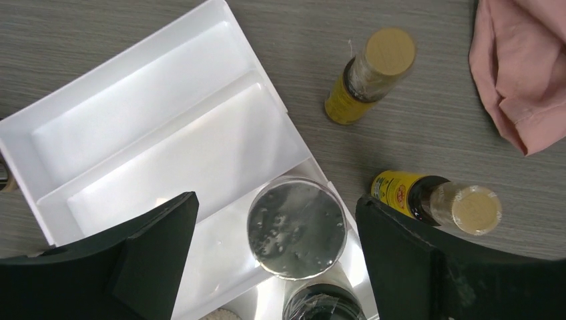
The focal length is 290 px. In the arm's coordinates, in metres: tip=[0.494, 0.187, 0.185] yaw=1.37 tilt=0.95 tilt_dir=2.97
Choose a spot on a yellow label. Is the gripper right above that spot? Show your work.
Yellow label: pixel (394, 183)
Going straight down, the gripper lands at: (274, 197)
Gap right in the picture ≈ 0.096 m
Gap up in the picture ≈ 0.007 m
Picture right, in the arm's axes = (cos(yaw), sin(yaw)) = (cos(1.37), sin(1.37)) = (0.199, 0.980)
Picture up, in the arm's axes = (-sin(yaw), cos(yaw)) = (-0.980, 0.199)
Move = gap right · picture right + gap up · picture up = 0.096 · (0.199, 0.980) + 0.007 · (-0.980, 0.199) = (0.012, 0.095) m
New position = tip + move = (0.494, 0.187) + (0.012, 0.095) = (0.506, 0.282) m
Length of the move = √(0.012² + 0.095²) = 0.096 m
Lined up (within 0.02 m)? 0.096 ≥ 0.02, so no
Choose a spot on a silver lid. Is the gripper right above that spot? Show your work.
Silver lid: pixel (298, 218)
Going straight down, the gripper lands at: (274, 197)
Gap right in the picture ≈ 0.014 m
Gap up in the picture ≈ -0.012 m
Picture right, in the arm's axes = (cos(yaw), sin(yaw)) = (cos(1.37), sin(1.37)) = (0.199, 0.980)
Picture up, in the arm's axes = (-sin(yaw), cos(yaw)) = (-0.980, 0.199)
Move = gap right · picture right + gap up · picture up = 0.014 · (0.199, 0.980) + (-0.012) · (-0.980, 0.199) = (0.015, 0.011) m
New position = tip + move = (0.494, 0.187) + (0.015, 0.011) = (0.509, 0.198) m
Length of the move = √(0.015² + 0.011²) = 0.019 m
Lined up (within 0.02 m)? 0.019 < 0.02, so yes
